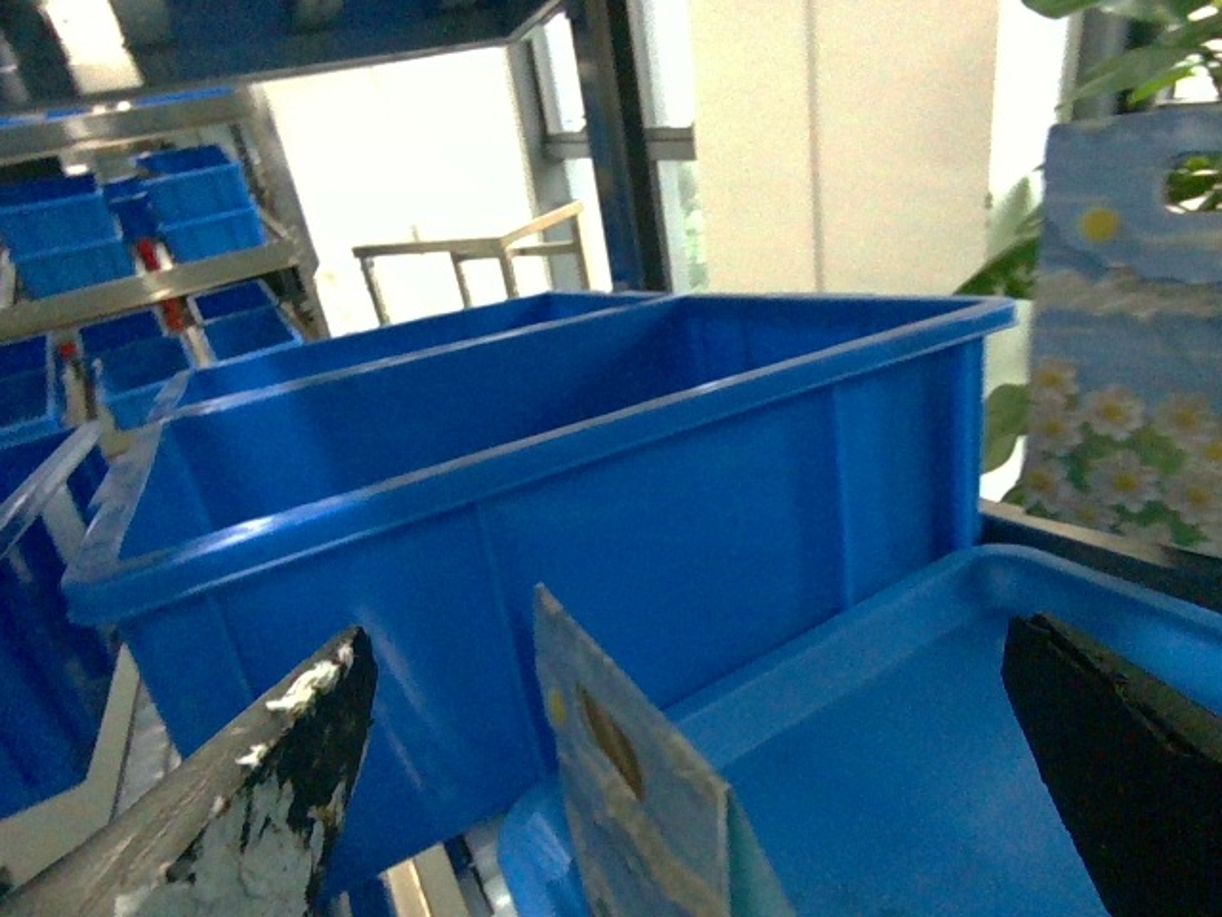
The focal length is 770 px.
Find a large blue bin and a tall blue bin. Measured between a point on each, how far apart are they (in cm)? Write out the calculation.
Large blue bin: at (745, 463), depth ≈ 39.1 cm
Tall blue bin: at (358, 344), depth ≈ 92.6 cm
Offset across the image ≈ 41.5 cm
Depth offset = 92.6 − 39.1 = 53.5 cm
Distance = √(offset across the image² + depth offset²) = √(41.5² + 53.5²) = 67.7 cm
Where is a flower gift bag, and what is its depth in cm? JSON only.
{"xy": [1142, 268], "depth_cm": 30.5}
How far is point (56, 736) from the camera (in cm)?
49.3
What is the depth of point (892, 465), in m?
0.450
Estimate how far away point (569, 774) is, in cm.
28.4
